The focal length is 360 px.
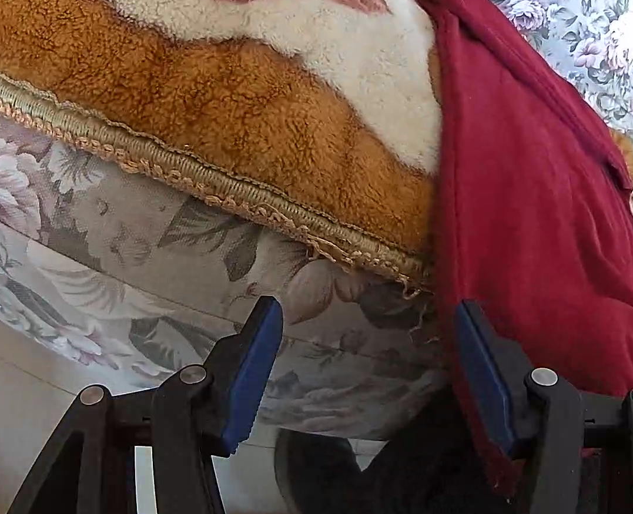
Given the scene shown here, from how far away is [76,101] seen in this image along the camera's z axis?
0.09 m

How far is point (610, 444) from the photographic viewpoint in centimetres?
5.6

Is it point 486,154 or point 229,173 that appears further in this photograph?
point 486,154

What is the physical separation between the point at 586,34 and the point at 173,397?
2.319ft

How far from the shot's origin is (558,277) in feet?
0.50

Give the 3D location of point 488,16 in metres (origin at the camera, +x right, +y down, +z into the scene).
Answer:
(0.163, -0.236, 0.270)

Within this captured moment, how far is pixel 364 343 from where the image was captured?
167 millimetres

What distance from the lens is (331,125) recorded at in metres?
0.13

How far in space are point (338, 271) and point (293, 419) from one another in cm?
10.7

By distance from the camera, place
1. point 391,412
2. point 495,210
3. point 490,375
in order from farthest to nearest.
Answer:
point 391,412 > point 495,210 > point 490,375

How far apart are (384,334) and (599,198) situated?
0.24m

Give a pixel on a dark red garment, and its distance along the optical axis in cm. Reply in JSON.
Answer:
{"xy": [530, 189], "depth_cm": 17.0}

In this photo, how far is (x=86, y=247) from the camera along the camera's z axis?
0.11m

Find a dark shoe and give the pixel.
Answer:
(336,500)

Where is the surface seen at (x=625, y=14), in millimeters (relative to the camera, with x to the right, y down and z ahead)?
(542, -430, 360)

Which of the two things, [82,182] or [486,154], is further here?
[486,154]

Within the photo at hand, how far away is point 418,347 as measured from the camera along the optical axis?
175 millimetres

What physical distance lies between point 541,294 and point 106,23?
0.20 m

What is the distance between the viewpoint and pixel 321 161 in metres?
0.12
